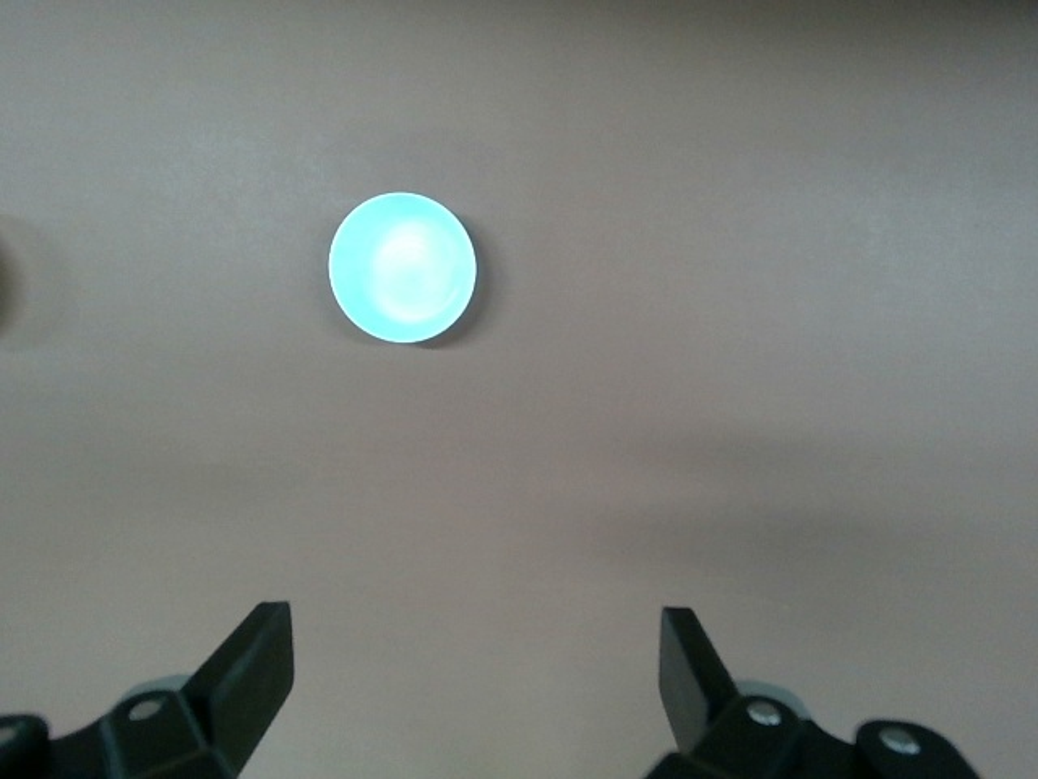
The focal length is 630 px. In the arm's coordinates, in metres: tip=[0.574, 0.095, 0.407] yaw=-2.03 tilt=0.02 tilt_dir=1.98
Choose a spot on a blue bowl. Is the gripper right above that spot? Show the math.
Blue bowl: pixel (403, 268)
Where the gripper would land: (513, 397)
Offset right in the image ~ -0.095 m
Offset up in the image ~ 0.115 m
Image right, in the arm's axes = (cos(yaw), sin(yaw)) = (cos(-2.03), sin(-2.03)) = (-0.443, -0.896)
Image up, in the arm's axes = (-sin(yaw), cos(yaw)) = (0.896, -0.443)
Move = offset right * image right + offset up * image up = -0.095 * (-0.443, -0.896) + 0.115 * (0.896, -0.443) = (0.145, 0.034) m
Goal = tip + move = (0.574, 0.095) + (0.145, 0.034) = (0.719, 0.129) m
Length of the move = sqrt(0.145**2 + 0.034**2) = 0.149 m
Lined up (within 0.02 m)? 0.149 >= 0.02, so no
